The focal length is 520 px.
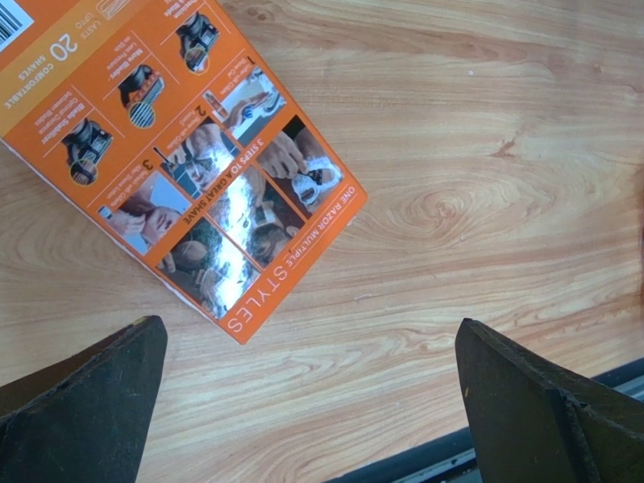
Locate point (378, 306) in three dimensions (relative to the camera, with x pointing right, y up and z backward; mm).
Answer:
(35, -41, -323)

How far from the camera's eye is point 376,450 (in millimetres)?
342

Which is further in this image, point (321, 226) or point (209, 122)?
point (321, 226)

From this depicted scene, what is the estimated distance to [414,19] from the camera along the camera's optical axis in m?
0.302

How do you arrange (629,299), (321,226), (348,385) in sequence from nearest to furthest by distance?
(321,226)
(348,385)
(629,299)

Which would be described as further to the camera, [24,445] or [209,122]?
[209,122]

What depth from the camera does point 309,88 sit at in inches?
10.78

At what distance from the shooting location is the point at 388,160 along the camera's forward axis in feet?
1.011

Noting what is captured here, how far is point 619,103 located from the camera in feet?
1.377

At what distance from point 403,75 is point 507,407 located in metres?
0.235

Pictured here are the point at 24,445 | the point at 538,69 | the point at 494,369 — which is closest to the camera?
the point at 24,445

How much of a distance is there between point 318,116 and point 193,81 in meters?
0.082

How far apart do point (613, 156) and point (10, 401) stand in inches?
18.01

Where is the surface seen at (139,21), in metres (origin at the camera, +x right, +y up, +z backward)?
(-0.070, 0.084, -0.203)

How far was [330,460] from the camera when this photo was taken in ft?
1.061

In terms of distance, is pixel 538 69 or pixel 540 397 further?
pixel 538 69

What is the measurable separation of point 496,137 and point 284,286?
7.50 inches

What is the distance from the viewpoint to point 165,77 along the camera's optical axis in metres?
0.210

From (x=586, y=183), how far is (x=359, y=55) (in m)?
0.233

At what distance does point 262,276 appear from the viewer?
246 millimetres

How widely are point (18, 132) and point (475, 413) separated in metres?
0.178

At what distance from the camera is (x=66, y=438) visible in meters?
0.088

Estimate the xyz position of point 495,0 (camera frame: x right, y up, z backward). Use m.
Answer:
(0.108, 0.149, -0.332)
